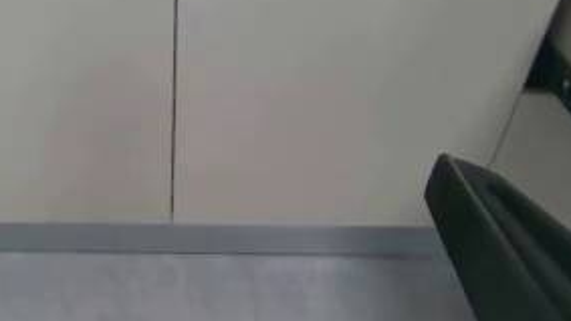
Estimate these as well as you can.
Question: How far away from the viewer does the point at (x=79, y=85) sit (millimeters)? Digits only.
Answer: 733

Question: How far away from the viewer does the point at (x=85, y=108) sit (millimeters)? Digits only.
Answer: 752

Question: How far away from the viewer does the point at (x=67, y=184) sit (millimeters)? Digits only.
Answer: 824

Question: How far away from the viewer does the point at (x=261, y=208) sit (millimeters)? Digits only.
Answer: 899

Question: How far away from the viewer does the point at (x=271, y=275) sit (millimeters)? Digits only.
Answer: 1003

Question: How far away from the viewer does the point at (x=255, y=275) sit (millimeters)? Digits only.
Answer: 998

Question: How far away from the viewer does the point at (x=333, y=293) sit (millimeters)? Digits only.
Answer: 990

